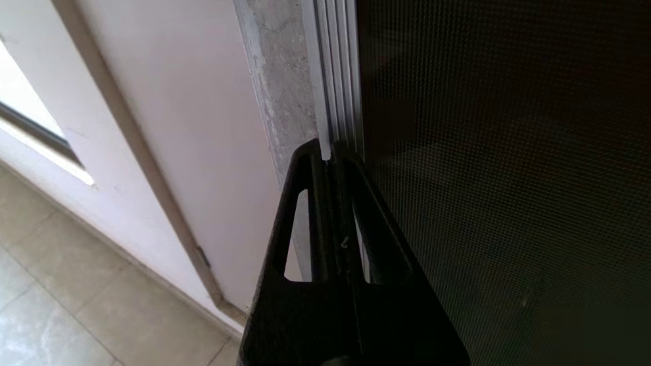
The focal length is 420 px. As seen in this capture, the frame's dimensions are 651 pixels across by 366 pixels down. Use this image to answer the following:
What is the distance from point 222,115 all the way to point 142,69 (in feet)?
0.599

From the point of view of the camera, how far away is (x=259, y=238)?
84.3 centimetres

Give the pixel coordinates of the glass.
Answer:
(525, 160)

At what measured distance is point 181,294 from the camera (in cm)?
151.1

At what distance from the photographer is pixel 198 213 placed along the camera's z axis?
38.02 inches

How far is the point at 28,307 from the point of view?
5.261 ft

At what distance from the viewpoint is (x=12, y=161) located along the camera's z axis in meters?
1.962

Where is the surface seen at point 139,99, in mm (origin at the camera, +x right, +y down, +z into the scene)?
(-347, -155, 755)

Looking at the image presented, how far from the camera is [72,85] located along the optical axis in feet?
2.724

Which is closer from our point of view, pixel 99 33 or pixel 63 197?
pixel 99 33

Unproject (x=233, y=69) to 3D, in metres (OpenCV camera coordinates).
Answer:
(-0.118, -0.145, 0.530)

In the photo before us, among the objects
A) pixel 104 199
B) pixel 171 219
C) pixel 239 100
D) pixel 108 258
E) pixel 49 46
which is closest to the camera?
pixel 239 100

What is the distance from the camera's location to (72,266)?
5.657 ft

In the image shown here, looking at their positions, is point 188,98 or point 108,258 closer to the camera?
point 188,98

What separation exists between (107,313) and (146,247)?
0.393 m

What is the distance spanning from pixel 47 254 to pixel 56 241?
0.069m

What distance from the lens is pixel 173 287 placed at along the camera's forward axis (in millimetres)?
1533

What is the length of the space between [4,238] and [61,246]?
1.106ft
